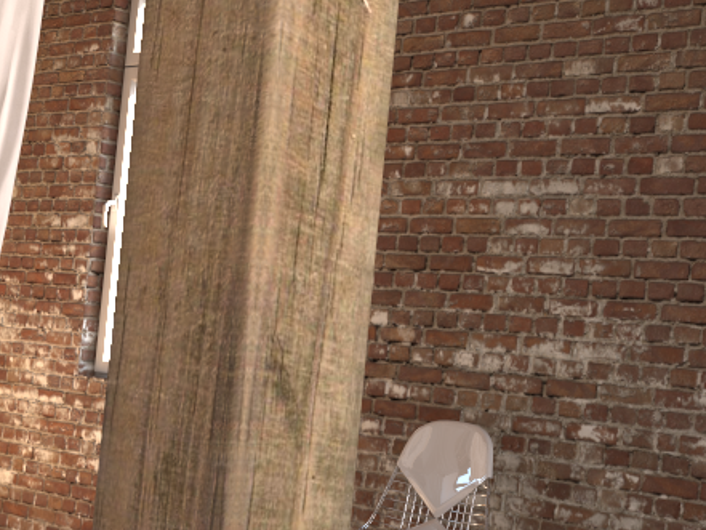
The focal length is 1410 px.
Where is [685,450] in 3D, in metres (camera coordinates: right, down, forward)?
(1.02, 0.57, 4.38)

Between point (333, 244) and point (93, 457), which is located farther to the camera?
point (93, 457)

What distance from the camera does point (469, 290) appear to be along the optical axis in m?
4.94

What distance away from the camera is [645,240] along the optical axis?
179 inches

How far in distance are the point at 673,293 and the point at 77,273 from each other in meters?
2.87

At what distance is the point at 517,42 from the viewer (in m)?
4.93

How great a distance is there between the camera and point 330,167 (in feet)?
6.96

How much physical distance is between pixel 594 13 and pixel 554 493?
5.20 ft

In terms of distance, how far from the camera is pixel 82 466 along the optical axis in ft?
20.0

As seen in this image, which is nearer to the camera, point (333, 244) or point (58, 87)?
point (333, 244)

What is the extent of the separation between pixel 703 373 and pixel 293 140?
2.63 m

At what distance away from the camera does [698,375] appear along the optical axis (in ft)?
14.4

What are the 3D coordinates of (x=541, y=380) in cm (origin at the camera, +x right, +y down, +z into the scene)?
(62, 38, 472)

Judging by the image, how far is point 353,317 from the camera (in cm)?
218

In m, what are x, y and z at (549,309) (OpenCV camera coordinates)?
(0.65, 0.15, 4.73)

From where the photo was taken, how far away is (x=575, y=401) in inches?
183

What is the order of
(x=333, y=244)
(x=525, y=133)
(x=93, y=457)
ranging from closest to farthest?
(x=333, y=244), (x=525, y=133), (x=93, y=457)

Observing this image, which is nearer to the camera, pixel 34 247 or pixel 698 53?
pixel 698 53

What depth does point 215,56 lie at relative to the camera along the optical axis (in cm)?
208

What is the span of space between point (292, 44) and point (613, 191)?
274 cm

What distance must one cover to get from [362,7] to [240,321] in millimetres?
532

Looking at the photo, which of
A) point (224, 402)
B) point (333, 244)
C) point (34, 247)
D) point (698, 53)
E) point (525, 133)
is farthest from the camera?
point (34, 247)

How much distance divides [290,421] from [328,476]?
0.13m
